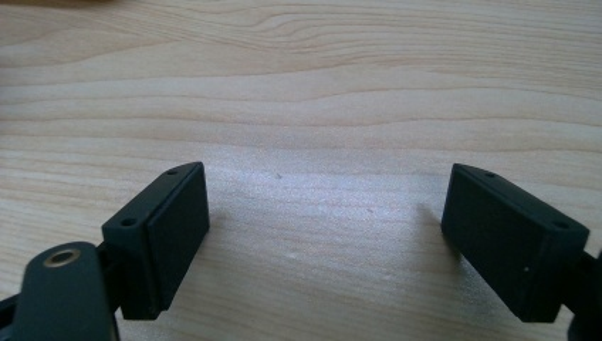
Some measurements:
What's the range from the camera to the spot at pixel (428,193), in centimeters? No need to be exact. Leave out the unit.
11
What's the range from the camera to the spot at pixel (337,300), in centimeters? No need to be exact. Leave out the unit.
9
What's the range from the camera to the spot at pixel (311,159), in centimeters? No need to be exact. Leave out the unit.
11
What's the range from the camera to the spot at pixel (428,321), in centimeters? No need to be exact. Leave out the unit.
9
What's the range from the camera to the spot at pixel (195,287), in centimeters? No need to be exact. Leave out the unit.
9
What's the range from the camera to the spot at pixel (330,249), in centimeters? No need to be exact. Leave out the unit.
10
